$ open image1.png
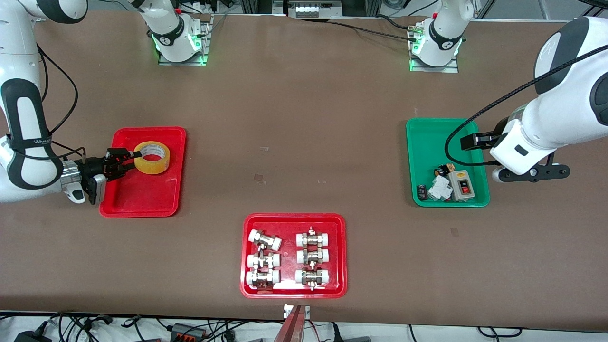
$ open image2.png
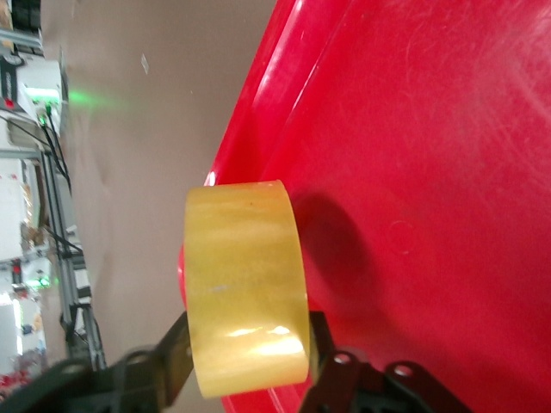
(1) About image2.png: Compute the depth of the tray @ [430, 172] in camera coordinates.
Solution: About 15 centimetres
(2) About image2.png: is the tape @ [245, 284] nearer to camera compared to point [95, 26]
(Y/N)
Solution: Y
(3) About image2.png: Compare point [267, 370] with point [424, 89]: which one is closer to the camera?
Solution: Point [267, 370]
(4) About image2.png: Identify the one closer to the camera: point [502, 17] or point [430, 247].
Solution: Point [502, 17]
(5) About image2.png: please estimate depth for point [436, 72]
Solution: About 15 centimetres
